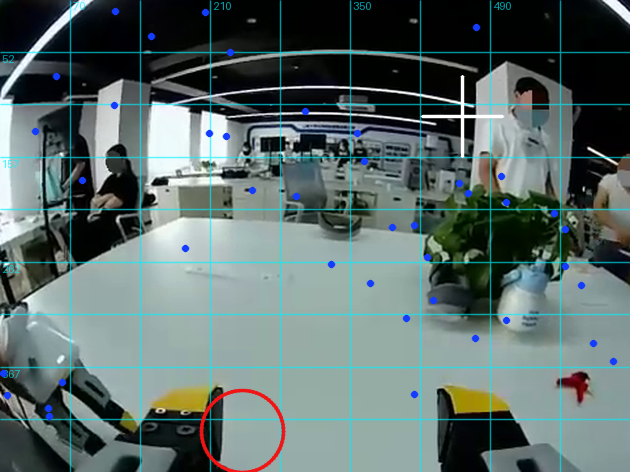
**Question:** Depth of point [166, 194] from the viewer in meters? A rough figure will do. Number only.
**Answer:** 2.85

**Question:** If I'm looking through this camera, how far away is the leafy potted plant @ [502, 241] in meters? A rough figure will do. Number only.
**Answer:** 0.47

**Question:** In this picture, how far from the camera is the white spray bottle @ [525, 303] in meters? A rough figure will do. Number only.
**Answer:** 0.41

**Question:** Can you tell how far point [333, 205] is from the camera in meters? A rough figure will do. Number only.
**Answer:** 2.59

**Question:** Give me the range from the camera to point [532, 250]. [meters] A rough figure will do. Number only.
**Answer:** 0.46

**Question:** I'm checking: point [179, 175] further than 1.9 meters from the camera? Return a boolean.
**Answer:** true

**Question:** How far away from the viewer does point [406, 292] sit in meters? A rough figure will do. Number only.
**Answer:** 0.63

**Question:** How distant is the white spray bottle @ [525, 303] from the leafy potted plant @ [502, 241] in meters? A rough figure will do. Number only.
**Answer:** 0.13

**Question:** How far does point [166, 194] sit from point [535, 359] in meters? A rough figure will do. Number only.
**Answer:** 3.37

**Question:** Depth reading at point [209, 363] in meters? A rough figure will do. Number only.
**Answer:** 0.38

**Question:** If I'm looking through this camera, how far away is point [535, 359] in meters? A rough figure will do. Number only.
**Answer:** 0.36

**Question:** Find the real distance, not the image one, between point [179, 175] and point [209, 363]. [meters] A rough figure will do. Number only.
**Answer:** 3.95

